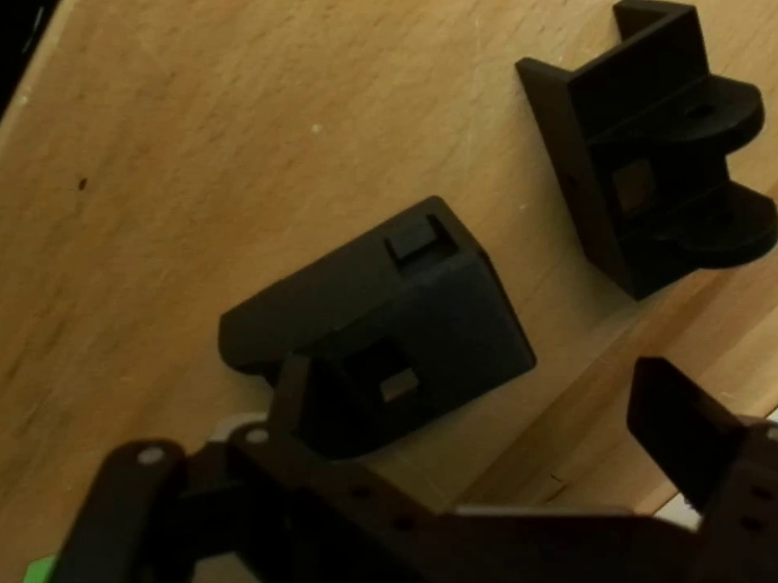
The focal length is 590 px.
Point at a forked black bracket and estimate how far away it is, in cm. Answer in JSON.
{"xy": [642, 118], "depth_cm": 14.8}
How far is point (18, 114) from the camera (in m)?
0.15
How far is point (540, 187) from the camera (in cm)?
19.0
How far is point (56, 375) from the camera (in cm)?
19.3
